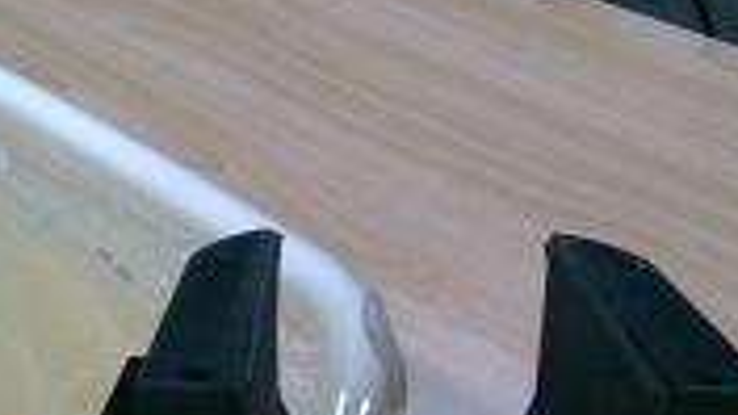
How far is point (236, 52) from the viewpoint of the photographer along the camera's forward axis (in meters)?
0.423

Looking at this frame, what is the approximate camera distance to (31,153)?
0.179 metres

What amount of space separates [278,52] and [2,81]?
248mm

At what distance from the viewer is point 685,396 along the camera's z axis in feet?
0.239

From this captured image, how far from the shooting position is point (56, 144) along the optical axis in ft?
0.560

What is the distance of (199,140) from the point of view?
0.386 m

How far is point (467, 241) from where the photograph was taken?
33.7 cm

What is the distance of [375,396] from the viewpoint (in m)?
0.125

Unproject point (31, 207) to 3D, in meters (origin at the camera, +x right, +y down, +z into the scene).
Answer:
(-0.071, 0.000, 0.190)

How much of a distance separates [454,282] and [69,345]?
150 mm

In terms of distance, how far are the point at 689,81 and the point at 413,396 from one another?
0.609ft

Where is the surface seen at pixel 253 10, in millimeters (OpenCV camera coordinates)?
(-56, -95, 444)

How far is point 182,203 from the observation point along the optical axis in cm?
15.1

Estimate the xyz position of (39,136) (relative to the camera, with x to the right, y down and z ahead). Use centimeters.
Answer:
(-6.3, -1.4, 17.4)

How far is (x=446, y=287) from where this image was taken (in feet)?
1.062

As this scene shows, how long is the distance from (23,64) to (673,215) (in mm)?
301

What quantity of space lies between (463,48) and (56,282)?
10.01 inches
